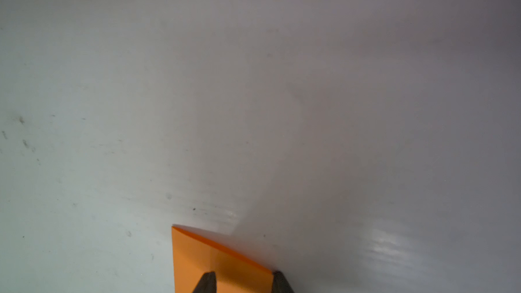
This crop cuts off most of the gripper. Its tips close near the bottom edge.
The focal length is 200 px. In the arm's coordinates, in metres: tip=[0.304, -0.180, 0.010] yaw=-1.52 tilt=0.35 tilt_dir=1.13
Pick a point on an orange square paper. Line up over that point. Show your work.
Orange square paper: at (244, 280)
Where the gripper would land: (245, 276)
Offset right in the picture ≈ -0.001 m
Offset up in the picture ≈ -0.002 m
Picture right, in the arm's axes = (cos(yaw), sin(yaw)) = (cos(-1.52), sin(-1.52)) = (0.051, -0.999)
Picture up, in the arm's axes = (-sin(yaw), cos(yaw)) = (0.999, 0.051)
Move = offset right × picture right + offset up × picture up = -0.001 × (0.051, -0.999) + (-0.002) × (0.999, 0.051) = (-0.002, 0.001) m
Target = tip + move = (0.304, -0.180) + (-0.002, 0.001) = (0.302, -0.179) m
Length of the move = √((-0.002)² + 0.001²) = 0.002 m
Lined up to begin with (within 0.02 m)? 0.002 < 0.02, so yes
